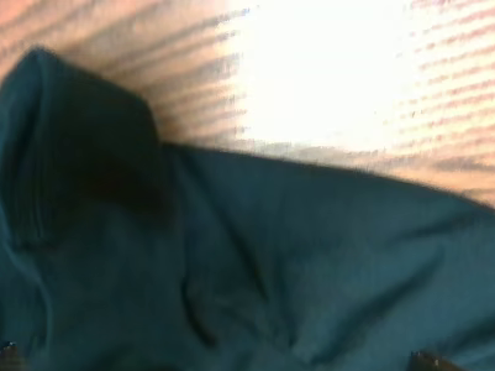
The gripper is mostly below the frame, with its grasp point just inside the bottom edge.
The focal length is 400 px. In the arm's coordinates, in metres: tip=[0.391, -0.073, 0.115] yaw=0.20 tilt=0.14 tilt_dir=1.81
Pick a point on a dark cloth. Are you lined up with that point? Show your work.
Dark cloth: pixel (227, 285)
Spot straight below the gripper: (216, 216)
Offset right in the picture: about 0.007 m
Offset up in the picture: about -0.040 m
Picture right, in the arm's axes = (cos(yaw), sin(yaw)) = (cos(0.20), sin(0.20)) = (0.980, 0.199)
Picture up, in the arm's axes = (-sin(yaw), cos(yaw)) = (-0.199, 0.980)
Move = offset right * picture right + offset up * picture up = 0.007 * (0.980, 0.199) + (-0.040) * (-0.199, 0.980) = (0.015, -0.038) m
New position = tip + move = (0.391, -0.073) + (0.015, -0.038) = (0.406, -0.111) m
Length of the move = sqrt(0.015^2 + (-0.038)^2) = 0.041 m
Lined up (within 0.02 m)? 0.041 >= 0.02, so no
